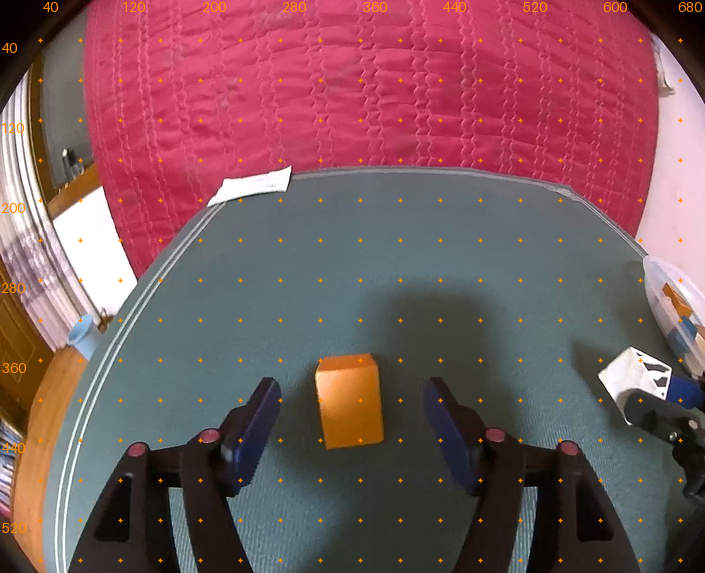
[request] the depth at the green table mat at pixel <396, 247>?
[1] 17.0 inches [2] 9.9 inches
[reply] 2
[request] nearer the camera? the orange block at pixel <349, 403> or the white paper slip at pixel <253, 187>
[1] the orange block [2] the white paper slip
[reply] 1
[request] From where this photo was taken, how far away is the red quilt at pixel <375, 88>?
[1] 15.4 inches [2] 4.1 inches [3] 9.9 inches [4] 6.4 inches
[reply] 1
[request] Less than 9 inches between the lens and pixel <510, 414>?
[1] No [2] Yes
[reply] 2
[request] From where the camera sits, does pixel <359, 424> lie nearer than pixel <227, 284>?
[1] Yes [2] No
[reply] 1
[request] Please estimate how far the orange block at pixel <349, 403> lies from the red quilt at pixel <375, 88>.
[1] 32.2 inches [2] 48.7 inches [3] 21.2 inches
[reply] 3
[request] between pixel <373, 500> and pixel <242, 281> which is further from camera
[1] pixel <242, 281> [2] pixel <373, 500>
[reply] 1
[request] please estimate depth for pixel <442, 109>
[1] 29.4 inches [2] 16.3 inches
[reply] 2
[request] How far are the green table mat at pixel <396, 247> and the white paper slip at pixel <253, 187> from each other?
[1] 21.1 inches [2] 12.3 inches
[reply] 2
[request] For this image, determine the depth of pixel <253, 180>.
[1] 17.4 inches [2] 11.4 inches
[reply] 1
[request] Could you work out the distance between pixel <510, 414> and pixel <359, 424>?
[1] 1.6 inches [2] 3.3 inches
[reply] 2
